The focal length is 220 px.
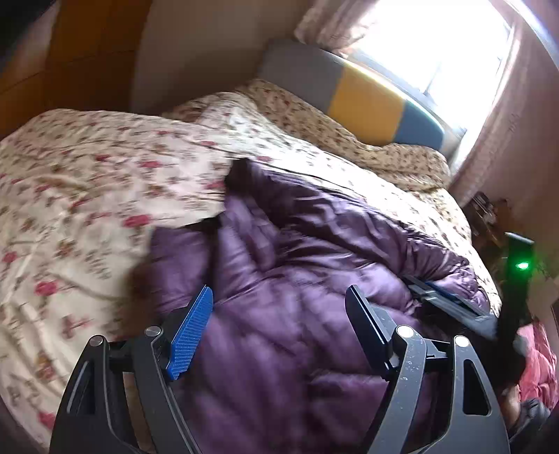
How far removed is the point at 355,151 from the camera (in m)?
0.889

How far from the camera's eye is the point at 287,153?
411mm

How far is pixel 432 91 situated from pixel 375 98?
2.247ft

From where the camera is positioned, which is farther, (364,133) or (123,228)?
(364,133)

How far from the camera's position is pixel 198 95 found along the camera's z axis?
3.581 feet

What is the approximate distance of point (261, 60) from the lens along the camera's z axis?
743mm

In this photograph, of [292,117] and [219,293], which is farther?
[292,117]

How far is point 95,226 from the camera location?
159 millimetres

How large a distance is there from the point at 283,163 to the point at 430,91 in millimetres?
1469

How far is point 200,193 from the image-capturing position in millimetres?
247

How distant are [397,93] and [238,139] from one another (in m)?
0.996

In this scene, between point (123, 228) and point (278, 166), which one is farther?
point (278, 166)

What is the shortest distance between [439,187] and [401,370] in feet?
4.304

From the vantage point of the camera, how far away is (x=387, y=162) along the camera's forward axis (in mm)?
954

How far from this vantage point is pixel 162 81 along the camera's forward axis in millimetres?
1011

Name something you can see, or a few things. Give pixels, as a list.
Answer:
- pink curtain (494,131)
- bright window (436,46)

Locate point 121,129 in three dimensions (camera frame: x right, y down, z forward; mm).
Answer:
(-295, -196, 289)

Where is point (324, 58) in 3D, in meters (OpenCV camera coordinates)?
(0.213, -0.818, 0.742)
